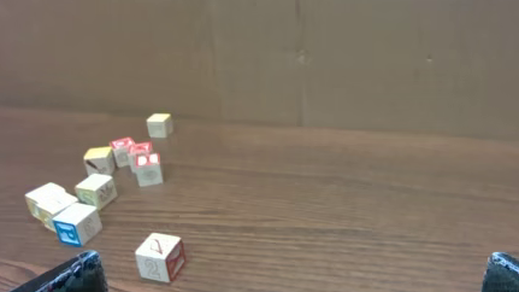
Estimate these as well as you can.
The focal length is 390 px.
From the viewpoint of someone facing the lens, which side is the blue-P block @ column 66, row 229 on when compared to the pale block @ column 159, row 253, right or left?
Right
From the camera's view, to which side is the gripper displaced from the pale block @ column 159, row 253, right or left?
Right
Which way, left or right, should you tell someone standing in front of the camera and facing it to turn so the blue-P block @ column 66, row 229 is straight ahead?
Right
